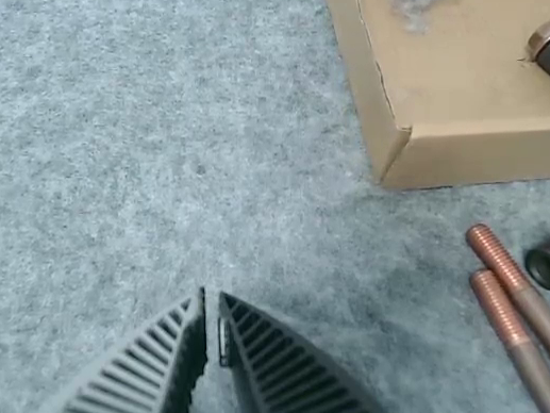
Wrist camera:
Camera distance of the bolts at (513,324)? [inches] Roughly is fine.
Roughly 6 inches.

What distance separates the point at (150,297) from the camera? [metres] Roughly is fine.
Roughly 0.17 metres.

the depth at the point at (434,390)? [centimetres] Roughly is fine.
Roughly 16 centimetres.

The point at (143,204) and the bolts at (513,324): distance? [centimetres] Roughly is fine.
Roughly 14 centimetres.

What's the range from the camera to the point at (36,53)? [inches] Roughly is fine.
Roughly 9 inches.

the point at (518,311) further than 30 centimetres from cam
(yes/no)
No.

